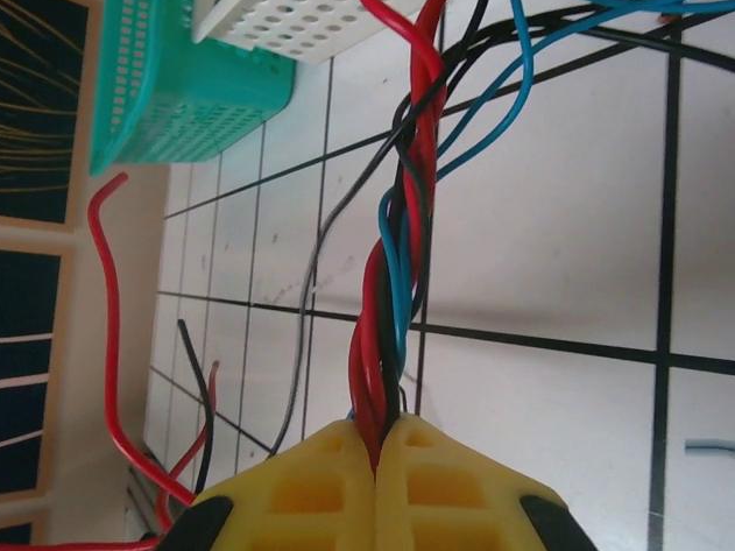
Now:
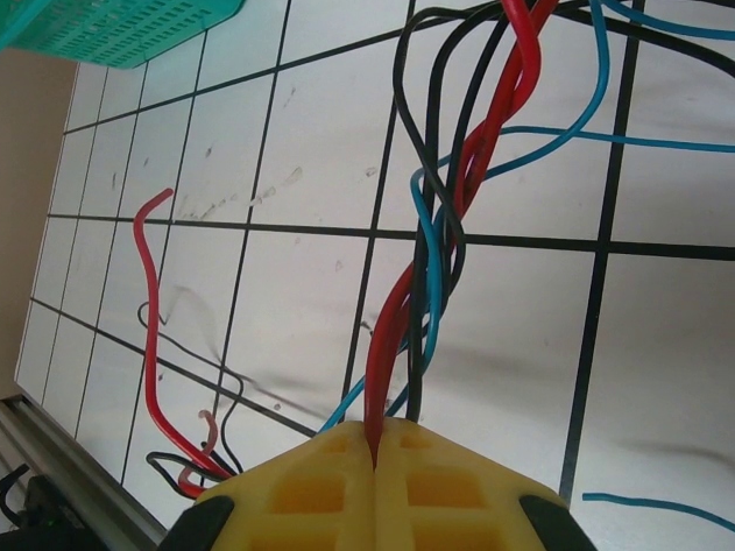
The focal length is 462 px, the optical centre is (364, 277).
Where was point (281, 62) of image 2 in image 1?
[327, 151]
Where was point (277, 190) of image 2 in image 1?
[335, 278]
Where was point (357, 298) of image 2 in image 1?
[414, 394]
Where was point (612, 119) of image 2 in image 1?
[658, 210]
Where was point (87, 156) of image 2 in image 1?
[183, 239]
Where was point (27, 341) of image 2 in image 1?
[150, 406]
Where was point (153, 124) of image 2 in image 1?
[229, 210]
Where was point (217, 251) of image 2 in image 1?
[289, 333]
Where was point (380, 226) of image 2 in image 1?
[429, 320]
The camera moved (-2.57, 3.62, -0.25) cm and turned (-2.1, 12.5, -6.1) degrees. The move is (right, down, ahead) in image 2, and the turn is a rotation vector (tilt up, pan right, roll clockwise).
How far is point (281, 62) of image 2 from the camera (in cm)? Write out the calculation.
Match in image 1: (327, 151)
Lens distortion: small
Without the rotation = (327, 151) rotated by (2.1, -12.5, 6.1) degrees = (237, 118)
Shift in y = 118 − 62 = 56 px
Pixels from centre = 118 − 277 = -159 px
Depth = (focal length × move down − pixels from centre × move ahead) / shift = (462 × 3.62 − (-159) × (-0.25)) / 56 = (1672.44 − 39.75) / 56 = 1632.69 / 56 = 29.2 cm
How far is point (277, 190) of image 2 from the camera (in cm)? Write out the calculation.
Match in image 1: (335, 278)
Lens distortion: small
Without the rotation = (335, 278) rotated by (2.1, -12.5, 6.1) degrees = (232, 252)
Shift in y = 252 − 190 = 62 px
Pixels from centre = 252 − 277 = -25 px
Depth = (focal length × move down − pixels from centre × move ahead) / shift = (462 × 3.62 − (-25) × (-0.25)) / 62 = (1672.44 − 6.25) / 62 = 1666.19 / 62 = 26.9 cm
